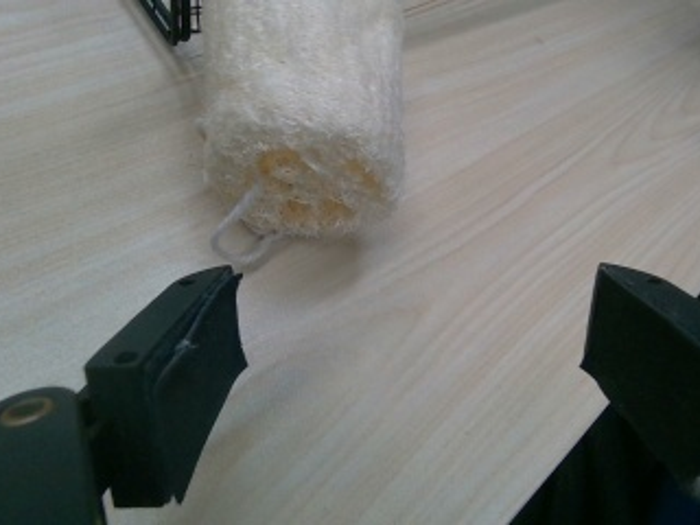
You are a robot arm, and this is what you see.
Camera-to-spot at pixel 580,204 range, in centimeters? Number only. 21.6
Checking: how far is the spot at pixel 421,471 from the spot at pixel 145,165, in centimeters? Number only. 13.5
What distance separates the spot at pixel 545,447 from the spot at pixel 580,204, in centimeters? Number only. 11.3
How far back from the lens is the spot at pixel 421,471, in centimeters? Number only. 14.7
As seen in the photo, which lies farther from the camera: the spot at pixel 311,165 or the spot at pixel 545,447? spot at pixel 545,447
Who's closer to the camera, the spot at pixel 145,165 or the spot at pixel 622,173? spot at pixel 145,165
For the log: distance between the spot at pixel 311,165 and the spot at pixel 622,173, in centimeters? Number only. 18.1
